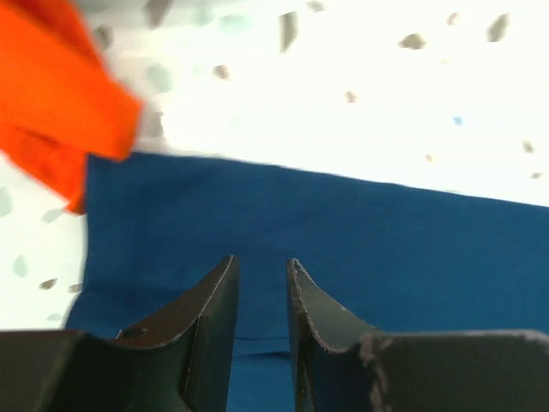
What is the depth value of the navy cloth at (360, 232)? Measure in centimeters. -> Approximately 21.4 centimeters.
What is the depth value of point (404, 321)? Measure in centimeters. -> Approximately 22.4 centimeters.
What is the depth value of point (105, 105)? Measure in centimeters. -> Approximately 14.5 centimeters.
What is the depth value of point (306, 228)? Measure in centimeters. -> Approximately 21.0 centimeters.
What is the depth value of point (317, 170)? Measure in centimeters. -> Approximately 20.8 centimeters.
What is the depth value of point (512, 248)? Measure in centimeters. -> Approximately 22.4 centimeters.
